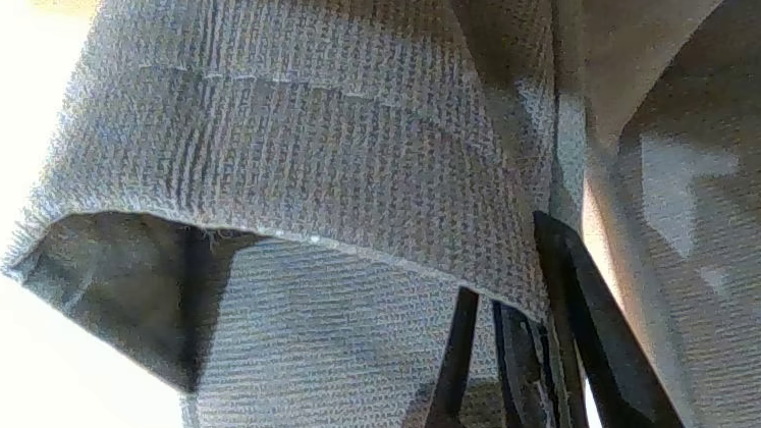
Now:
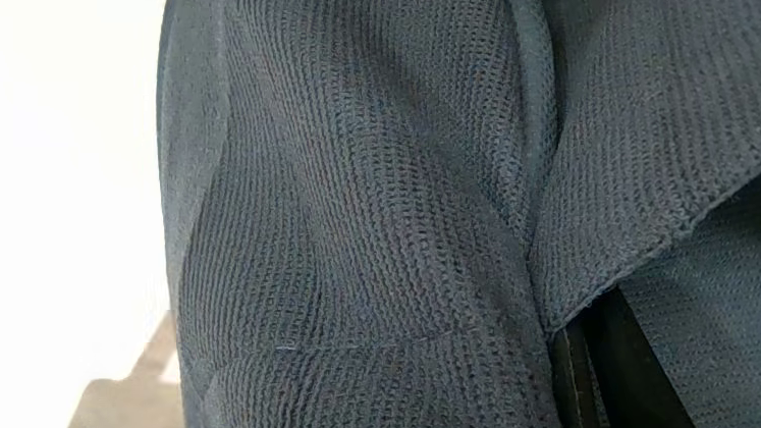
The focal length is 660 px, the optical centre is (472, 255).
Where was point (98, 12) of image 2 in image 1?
out of view
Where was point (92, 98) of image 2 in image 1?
out of view
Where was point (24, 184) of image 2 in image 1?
out of view
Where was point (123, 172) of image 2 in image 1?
out of view
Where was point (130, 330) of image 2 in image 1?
out of view
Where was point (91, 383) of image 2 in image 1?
out of view
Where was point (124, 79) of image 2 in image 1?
out of view
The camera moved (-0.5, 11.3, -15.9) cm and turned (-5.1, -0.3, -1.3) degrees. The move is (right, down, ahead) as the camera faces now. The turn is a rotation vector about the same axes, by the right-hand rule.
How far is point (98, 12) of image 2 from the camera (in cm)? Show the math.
In image 1: out of view, so can't triangulate
Depth by eye ≈ 46.0 cm
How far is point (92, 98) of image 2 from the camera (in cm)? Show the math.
In image 1: out of view, so can't triangulate
Depth by eye ≈ 46.3 cm
